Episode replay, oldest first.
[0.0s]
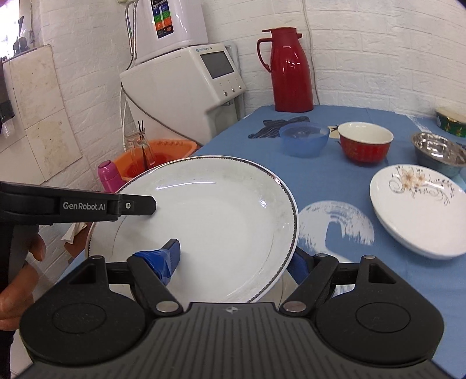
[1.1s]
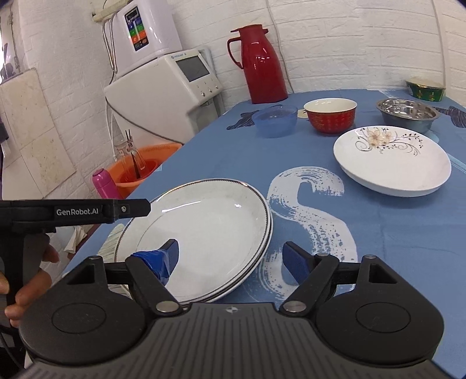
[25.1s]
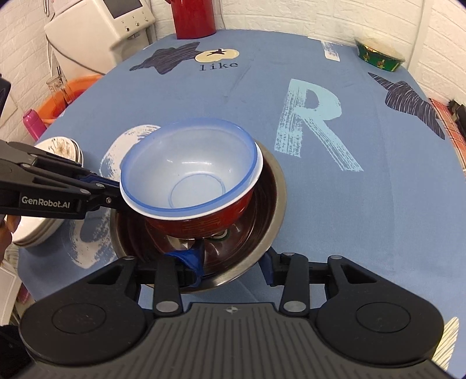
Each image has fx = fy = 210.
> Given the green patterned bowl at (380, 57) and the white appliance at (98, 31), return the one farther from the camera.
white appliance
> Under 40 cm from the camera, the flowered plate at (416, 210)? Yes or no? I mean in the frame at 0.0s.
yes
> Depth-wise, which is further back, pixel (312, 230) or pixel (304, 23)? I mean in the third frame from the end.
pixel (304, 23)
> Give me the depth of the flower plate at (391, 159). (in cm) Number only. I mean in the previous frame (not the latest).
26
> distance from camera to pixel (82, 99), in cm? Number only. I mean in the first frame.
69
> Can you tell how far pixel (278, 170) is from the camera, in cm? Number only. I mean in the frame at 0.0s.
38
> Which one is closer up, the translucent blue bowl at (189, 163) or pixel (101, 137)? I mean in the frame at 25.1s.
translucent blue bowl at (189, 163)
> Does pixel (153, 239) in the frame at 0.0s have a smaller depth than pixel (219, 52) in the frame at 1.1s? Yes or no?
yes
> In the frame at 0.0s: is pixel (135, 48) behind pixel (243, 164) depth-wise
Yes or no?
yes
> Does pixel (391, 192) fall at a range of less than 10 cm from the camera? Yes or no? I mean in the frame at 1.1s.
no
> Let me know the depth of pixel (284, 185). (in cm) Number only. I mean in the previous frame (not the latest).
29
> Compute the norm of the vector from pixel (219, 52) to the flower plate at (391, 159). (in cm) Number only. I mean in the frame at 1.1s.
79
